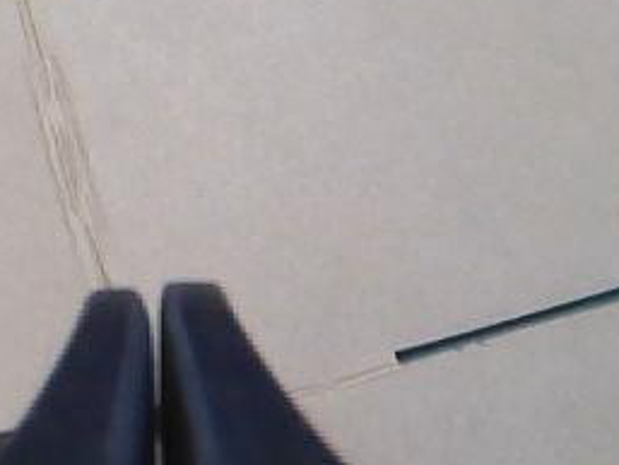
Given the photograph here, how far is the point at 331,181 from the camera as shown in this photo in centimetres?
27.1

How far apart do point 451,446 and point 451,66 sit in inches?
3.68

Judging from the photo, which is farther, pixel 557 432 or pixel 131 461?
pixel 557 432

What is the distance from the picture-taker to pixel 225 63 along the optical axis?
0.935ft

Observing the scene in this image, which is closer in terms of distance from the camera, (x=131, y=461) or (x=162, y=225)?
(x=131, y=461)

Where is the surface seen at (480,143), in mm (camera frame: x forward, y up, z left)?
(280, 21, -39)

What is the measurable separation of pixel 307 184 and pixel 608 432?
3.09 inches

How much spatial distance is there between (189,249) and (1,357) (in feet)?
0.153

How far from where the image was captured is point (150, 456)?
96 millimetres

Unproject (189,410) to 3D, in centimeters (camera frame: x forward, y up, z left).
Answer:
(9.3, -1.3, 0.9)

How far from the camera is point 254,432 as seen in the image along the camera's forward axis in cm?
9.0

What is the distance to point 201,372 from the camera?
98 mm

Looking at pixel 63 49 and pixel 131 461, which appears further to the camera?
pixel 63 49

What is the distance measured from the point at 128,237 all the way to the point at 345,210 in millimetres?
48

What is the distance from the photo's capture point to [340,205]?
268 mm

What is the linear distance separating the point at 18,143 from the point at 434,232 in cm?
9.6

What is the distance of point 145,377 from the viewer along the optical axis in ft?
0.322

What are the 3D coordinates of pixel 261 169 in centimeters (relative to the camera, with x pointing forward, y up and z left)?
(27.1, 1.4, 1.1)

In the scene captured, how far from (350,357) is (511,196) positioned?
54 mm

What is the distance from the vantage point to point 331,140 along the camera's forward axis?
0.909ft

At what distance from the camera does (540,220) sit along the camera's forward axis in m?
0.270
